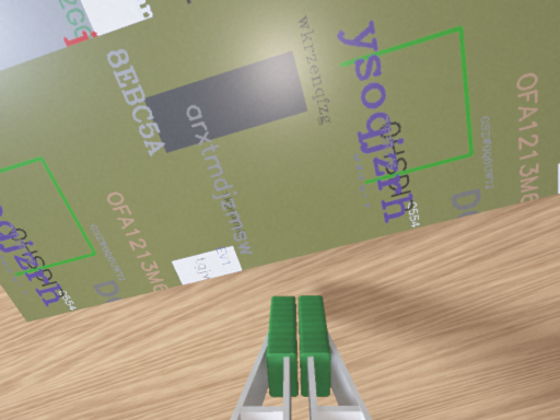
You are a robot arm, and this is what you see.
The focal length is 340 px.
Q: How far off is the surface at (369, 247) from the book at (256, 132)? (Unit: inches)
A: 2.8
Q: Estimate the camera's range to the book at (256, 132). (Unit: inches)
A: 3.9
Q: I wonder if the surface at (16, 322) is further away from the camera than the surface at (165, 268).
A: yes
Q: Guess how far the surface at (415, 246) is from the lens. (Unit: inches)
A: 5.5
